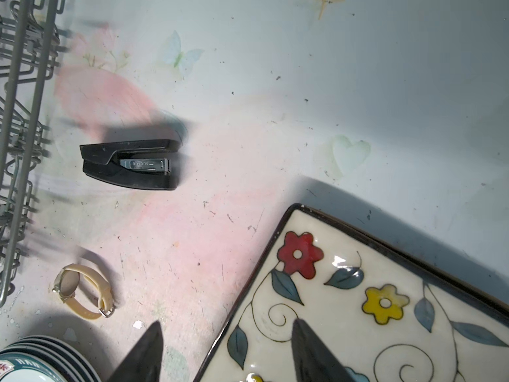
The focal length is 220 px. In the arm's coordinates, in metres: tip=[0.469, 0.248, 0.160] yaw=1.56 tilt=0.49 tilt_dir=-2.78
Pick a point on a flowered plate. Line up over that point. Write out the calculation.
Flowered plate: at (417, 334)
Spot straight below the gripper: (248, 253)
Offset right in the image ≈ 0.142 m
Offset up in the image ≈ -0.050 m
Image right, in the arm's axes = (cos(yaw), sin(yaw)) = (cos(1.56), sin(1.56)) = (0.011, 1.000)
Image up, in the arm's axes = (-sin(yaw), cos(yaw)) = (-1.000, 0.011)
Move = offset right × image right + offset up × image up = 0.142 × (0.011, 1.000) + (-0.050) × (-1.000, 0.011) = (0.052, 0.141) m
Goal = tip + move = (0.469, 0.248) + (0.052, 0.141) = (0.521, 0.389) m
Distance to move = √(0.052² + 0.141²) = 0.150 m
Lined up before the move (within 0.02 m)? 0.150 ≥ 0.02, so no
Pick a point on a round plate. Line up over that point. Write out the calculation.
Round plate: at (12, 372)
Spot straight below the gripper: (248, 253)
Offset right in the image ≈ -0.277 m
Offset up in the image ≈ -0.142 m
Image right, in the arm's axes = (cos(yaw), sin(yaw)) = (cos(1.56), sin(1.56)) = (0.011, 1.000)
Image up, in the arm's axes = (-sin(yaw), cos(yaw)) = (-1.000, 0.011)
Move = offset right × image right + offset up × image up = -0.277 × (0.011, 1.000) + (-0.142) × (-1.000, 0.011) = (0.139, -0.279) m
Goal = tip + move = (0.469, 0.248) + (0.139, -0.279) = (0.608, -0.031) m
Distance to move = √(0.139² + (-0.279)²) = 0.312 m
Lined up before the move (within 0.02 m)? 0.312 ≥ 0.02, so no
